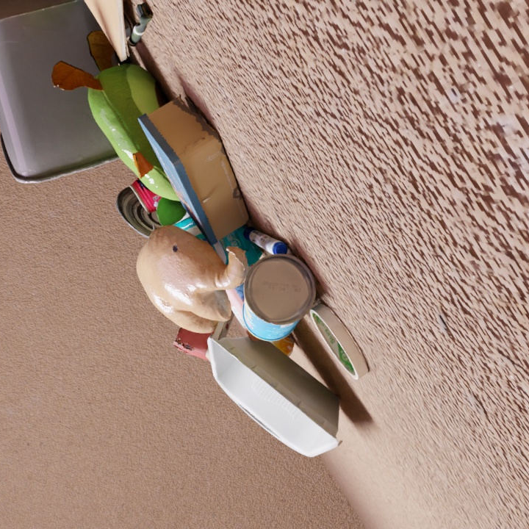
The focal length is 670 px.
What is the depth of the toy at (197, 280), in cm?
80.4
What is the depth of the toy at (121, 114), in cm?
83.8
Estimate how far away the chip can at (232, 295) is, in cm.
98.4
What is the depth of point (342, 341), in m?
0.684
